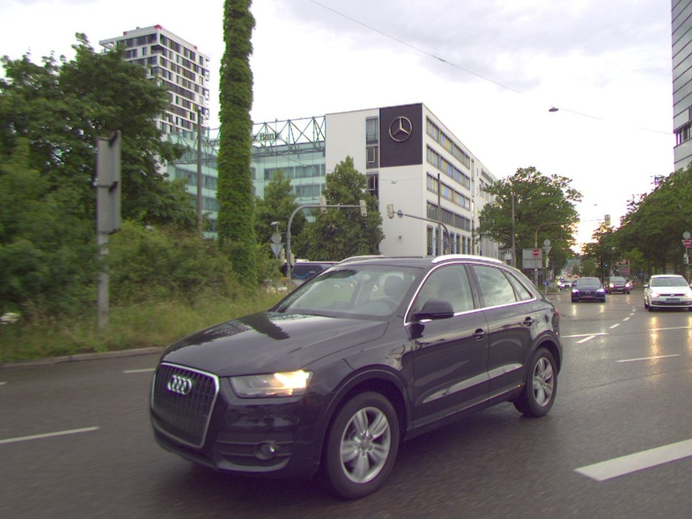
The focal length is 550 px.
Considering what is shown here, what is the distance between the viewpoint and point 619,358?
8639 millimetres

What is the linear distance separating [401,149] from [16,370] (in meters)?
62.1

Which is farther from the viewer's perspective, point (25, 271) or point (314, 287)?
point (25, 271)

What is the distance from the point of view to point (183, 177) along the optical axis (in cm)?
7619

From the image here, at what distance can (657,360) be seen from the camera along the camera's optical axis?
27.5 ft

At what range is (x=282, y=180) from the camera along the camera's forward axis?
215 ft

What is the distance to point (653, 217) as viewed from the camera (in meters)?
54.4

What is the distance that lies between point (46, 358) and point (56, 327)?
0.76 m

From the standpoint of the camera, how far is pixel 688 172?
5166cm

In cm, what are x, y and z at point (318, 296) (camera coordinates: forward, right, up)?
(539, -25, -34)

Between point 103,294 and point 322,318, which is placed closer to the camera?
point 322,318

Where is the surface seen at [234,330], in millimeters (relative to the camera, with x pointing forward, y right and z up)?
(4258, -839, -518)

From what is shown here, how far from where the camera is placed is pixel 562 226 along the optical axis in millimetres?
67585

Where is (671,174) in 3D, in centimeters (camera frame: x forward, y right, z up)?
(5294, 3260, 824)

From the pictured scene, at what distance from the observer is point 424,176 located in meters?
67.5

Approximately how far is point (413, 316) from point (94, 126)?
91.6ft

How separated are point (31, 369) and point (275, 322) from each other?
270 inches

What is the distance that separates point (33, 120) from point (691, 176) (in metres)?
58.9

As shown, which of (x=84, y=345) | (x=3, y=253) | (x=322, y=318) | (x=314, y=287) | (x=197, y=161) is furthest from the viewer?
(x=197, y=161)

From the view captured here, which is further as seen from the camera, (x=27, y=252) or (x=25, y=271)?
(x=25, y=271)

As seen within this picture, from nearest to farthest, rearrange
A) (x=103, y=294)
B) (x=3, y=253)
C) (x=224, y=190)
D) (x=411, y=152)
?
1. (x=3, y=253)
2. (x=103, y=294)
3. (x=224, y=190)
4. (x=411, y=152)

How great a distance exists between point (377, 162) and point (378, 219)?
12.5m

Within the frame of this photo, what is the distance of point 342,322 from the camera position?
4041 millimetres
